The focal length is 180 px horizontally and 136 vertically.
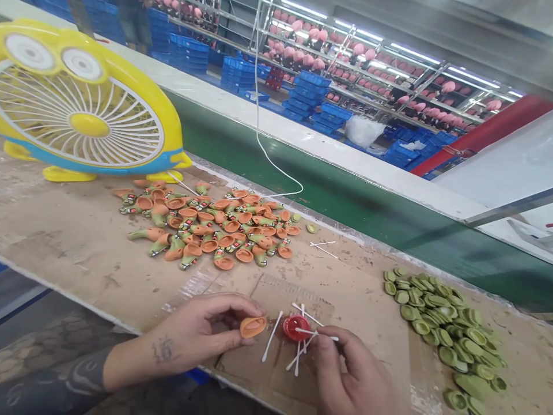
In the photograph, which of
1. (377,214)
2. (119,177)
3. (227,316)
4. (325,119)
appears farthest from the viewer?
(325,119)

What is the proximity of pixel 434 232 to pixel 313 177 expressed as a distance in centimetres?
51.8

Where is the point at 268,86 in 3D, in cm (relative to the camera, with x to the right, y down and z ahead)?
(-18.6, -363.2, 413.1)

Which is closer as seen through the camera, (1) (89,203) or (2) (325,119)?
(1) (89,203)

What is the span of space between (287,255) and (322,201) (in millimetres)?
288

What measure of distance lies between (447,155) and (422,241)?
1512 millimetres

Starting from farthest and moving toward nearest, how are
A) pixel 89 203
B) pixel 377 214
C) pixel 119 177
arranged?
pixel 377 214 → pixel 119 177 → pixel 89 203

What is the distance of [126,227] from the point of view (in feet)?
1.042

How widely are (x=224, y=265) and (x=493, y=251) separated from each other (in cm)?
107.5

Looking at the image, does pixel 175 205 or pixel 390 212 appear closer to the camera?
pixel 175 205

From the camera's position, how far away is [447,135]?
120.21 inches

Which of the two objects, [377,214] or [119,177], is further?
[377,214]

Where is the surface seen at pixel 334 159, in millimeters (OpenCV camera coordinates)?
(265, -292, 840)

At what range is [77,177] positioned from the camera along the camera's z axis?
350 millimetres

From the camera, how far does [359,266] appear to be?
1.374 feet

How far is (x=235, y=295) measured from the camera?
220mm

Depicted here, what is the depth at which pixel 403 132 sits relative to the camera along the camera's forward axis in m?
4.993

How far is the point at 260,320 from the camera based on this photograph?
215 millimetres

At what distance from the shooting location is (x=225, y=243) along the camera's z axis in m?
0.339

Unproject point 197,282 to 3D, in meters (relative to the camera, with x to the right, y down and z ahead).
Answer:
(-0.130, 0.164, 0.289)

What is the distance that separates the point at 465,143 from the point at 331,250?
1877 mm

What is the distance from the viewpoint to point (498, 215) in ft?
2.686

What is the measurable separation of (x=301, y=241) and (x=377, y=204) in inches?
16.55
